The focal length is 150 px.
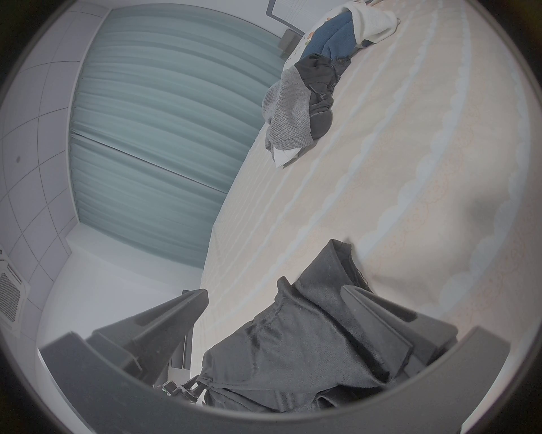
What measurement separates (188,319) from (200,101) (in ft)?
5.172

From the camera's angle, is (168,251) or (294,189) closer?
(294,189)

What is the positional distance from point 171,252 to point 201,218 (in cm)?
89.4

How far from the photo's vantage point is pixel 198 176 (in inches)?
57.90

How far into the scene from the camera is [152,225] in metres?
1.693

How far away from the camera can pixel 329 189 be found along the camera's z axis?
18.8 cm

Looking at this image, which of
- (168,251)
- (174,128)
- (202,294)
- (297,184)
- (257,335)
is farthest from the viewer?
(168,251)

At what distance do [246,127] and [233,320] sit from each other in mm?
1464

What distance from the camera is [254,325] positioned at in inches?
7.99

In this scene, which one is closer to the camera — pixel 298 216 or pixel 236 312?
pixel 298 216

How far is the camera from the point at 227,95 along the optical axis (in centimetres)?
105.3

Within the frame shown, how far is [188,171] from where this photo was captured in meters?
1.417

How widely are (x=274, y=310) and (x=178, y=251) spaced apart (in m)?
2.420

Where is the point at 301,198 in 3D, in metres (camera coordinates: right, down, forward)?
(0.050, -0.030, 0.239)

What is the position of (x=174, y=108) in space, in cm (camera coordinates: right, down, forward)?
(-88.8, -100.0, 99.8)

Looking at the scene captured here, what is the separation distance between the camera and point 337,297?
11.4cm

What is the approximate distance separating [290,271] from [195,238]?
2134mm

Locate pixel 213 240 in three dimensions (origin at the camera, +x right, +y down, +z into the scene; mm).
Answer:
(-425, 175, 1043)

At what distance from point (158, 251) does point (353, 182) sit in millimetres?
2664

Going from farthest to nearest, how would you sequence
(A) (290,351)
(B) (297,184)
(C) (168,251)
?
(C) (168,251) → (B) (297,184) → (A) (290,351)

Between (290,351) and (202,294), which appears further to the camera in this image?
(290,351)

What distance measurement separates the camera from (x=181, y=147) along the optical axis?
1247mm

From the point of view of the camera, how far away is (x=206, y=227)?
190.5 centimetres
